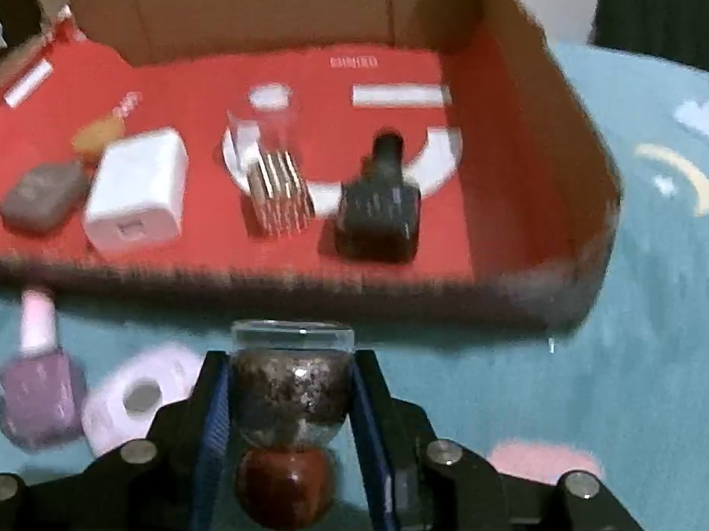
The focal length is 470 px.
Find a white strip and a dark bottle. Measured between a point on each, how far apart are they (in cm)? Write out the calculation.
White strip: pixel (37, 75), depth ≈ 32.6 cm
Dark bottle: pixel (377, 213), depth ≈ 18.2 cm
Difference across the image ≈ 27.0 cm
Depth difference = 32.6 - 18.2 = 14.4 cm
Distance = √(difference across the image² + depth difference²) = √(27.0² + 14.4²) = 30.6 cm
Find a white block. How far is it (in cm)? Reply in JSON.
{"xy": [135, 203], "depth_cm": 20.1}
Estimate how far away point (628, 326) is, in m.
0.15
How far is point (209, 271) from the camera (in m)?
0.15
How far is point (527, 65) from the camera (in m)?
0.19
